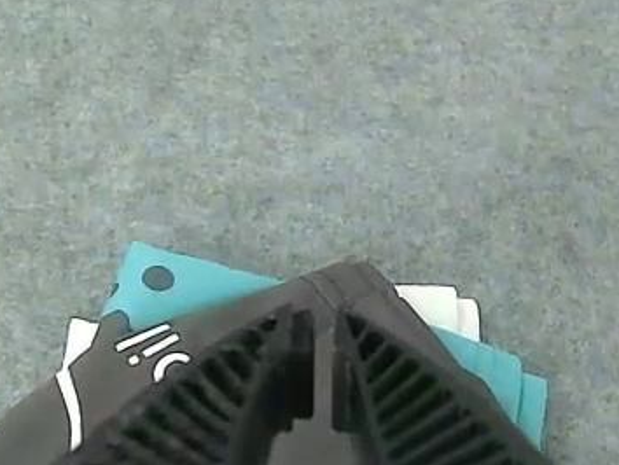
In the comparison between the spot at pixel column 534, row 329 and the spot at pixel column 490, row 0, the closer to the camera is the spot at pixel column 534, row 329.
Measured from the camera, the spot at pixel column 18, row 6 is 374 millimeters away.
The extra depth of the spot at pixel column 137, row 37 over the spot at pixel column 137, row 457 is 276 millimeters.
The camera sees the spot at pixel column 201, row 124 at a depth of 359 millimeters.
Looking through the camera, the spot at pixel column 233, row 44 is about 374 millimeters away.
